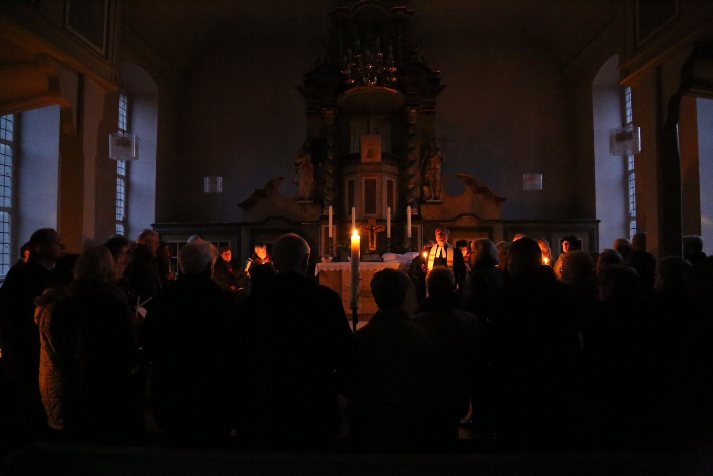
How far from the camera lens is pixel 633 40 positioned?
6.89 metres

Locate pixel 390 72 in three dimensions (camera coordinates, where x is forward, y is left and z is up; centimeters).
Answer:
(1121, -76, 372)

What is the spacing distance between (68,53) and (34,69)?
0.95m

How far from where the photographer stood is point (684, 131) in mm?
8516

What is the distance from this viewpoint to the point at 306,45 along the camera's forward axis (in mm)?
14375

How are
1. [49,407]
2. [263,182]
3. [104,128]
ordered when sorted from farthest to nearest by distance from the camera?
[263,182]
[104,128]
[49,407]

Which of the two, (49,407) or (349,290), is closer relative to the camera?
(49,407)

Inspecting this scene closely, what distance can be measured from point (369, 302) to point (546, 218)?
7241mm

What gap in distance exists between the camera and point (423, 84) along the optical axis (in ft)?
38.8

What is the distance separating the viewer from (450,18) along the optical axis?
1351 cm

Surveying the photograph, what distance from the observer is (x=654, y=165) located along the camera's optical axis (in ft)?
22.3

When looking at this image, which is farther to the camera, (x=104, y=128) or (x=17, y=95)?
(x=104, y=128)

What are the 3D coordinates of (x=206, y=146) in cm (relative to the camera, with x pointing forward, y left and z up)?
(1434, 432, 261)

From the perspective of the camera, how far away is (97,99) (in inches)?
281

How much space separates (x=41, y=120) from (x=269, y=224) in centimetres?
521

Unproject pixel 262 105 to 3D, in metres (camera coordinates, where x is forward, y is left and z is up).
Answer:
(14.37, 2.69, 3.81)

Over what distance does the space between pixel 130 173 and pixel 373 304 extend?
27.2 ft

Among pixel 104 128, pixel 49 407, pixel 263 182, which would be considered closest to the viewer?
pixel 49 407

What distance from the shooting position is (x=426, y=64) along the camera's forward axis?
11883 mm

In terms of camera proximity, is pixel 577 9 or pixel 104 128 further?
pixel 577 9

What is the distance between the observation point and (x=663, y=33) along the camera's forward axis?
6.17m

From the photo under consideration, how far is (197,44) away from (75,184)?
845 centimetres

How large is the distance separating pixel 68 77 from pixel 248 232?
6142 millimetres
